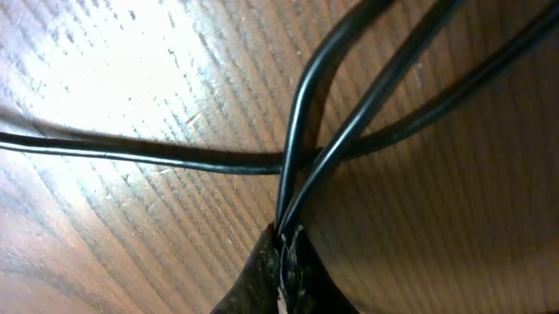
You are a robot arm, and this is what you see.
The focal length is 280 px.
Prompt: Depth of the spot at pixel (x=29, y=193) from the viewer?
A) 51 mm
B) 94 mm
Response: B

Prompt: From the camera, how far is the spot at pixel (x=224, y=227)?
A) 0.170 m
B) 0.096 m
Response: B

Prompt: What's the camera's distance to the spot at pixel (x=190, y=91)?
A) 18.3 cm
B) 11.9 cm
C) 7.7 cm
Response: C

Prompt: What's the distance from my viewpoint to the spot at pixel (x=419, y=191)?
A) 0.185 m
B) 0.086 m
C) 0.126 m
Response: B

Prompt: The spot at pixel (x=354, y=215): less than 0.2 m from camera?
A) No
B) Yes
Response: B

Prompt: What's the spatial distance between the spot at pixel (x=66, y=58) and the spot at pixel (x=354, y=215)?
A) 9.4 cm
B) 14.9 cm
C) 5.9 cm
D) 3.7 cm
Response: A

